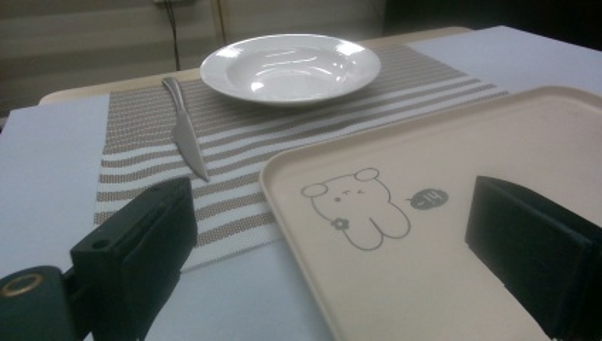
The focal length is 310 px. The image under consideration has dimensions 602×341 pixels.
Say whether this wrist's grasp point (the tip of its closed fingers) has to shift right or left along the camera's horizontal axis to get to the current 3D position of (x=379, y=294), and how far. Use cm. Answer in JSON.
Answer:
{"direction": "right", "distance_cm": 3.4}

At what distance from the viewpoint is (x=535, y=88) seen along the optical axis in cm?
34.5

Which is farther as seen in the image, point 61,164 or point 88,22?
point 88,22

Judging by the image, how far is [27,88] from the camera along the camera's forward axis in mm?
1164

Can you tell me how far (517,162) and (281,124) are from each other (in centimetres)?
21.4

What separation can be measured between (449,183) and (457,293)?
0.094 m

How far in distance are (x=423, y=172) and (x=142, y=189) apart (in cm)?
22.4

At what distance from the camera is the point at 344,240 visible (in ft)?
0.652

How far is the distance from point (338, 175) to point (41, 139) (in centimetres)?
28.8

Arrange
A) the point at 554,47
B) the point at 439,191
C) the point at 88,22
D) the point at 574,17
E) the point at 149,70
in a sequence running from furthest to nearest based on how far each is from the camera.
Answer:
the point at 149,70 → the point at 88,22 → the point at 574,17 → the point at 554,47 → the point at 439,191

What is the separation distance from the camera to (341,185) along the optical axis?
0.784 feet

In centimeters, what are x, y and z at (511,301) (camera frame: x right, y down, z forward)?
(11.6, 7.2, 16.7)

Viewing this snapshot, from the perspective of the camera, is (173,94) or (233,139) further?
(173,94)

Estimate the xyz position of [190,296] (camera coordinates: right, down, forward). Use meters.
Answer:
(-0.061, 0.071, 0.172)

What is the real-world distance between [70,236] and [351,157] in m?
0.214

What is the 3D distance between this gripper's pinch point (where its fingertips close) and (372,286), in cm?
9.1

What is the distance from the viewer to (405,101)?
351 mm

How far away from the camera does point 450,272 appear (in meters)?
0.181

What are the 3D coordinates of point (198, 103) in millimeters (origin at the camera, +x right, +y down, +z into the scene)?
(-117, -77, 355)

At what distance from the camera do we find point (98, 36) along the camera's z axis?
45.89 inches

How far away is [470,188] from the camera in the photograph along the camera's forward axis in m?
0.236

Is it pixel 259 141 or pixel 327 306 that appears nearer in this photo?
pixel 327 306

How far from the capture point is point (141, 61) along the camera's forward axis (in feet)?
4.156

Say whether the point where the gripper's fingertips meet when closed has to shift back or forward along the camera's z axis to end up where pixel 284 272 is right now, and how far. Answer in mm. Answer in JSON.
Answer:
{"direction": "forward", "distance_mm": 71}

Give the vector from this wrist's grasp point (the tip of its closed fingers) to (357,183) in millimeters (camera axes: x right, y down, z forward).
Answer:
(34, 4, 128)

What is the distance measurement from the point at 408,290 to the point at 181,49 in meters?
1.399

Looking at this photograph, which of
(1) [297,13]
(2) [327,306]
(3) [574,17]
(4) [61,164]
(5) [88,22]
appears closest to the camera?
(2) [327,306]
